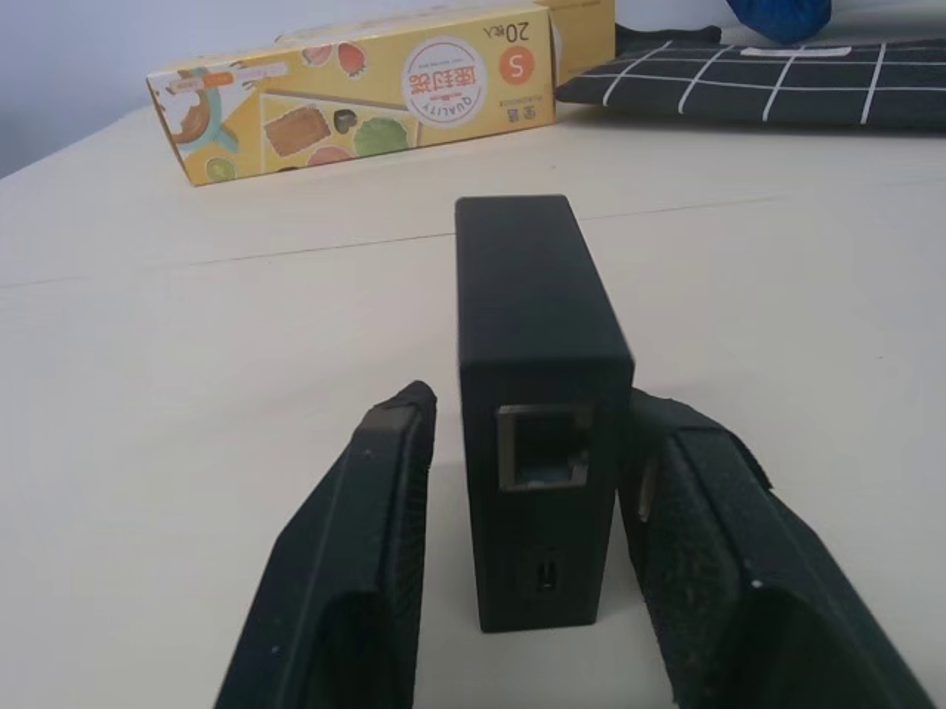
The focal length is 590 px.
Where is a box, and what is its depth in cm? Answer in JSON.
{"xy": [541, 399], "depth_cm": 7.3}
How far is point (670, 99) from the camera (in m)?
0.301
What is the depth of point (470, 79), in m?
0.309
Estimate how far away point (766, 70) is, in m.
0.298
